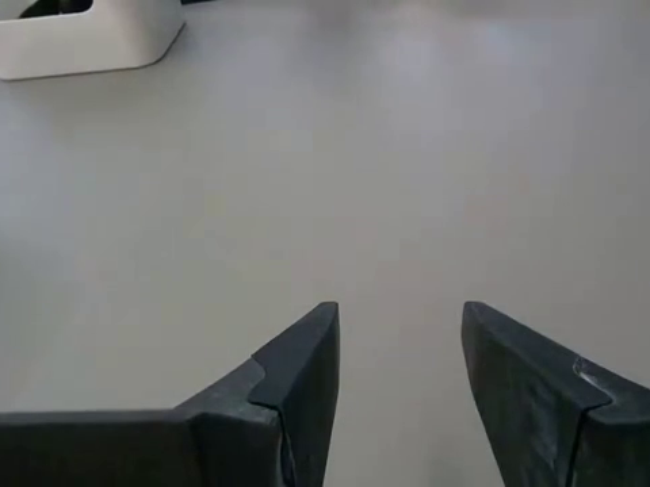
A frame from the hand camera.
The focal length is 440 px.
fingertip plane to the white basket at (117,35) = 35 cm
the white basket in-plane fingertip correction = 24 cm to the left and 10 cm up
